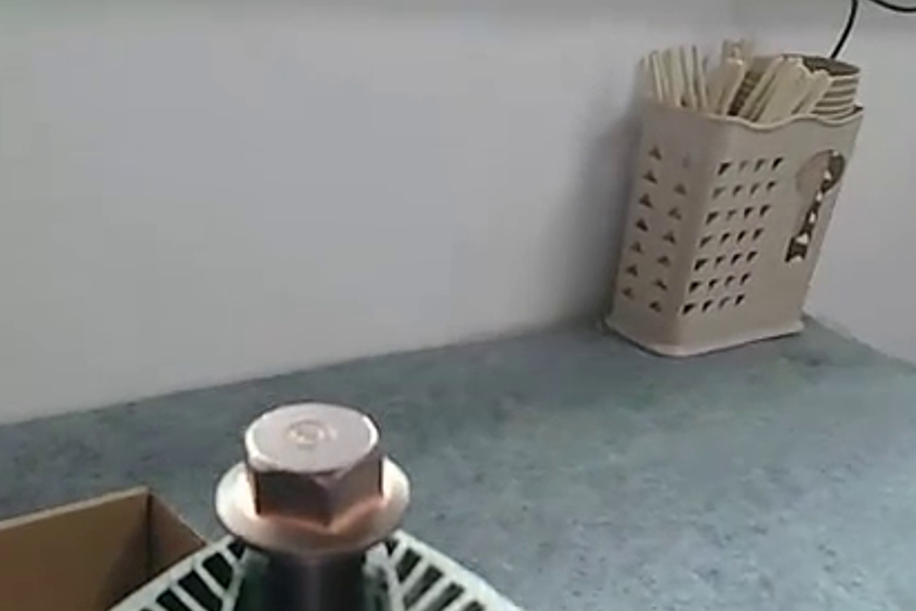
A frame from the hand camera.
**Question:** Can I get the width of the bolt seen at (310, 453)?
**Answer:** 16 mm

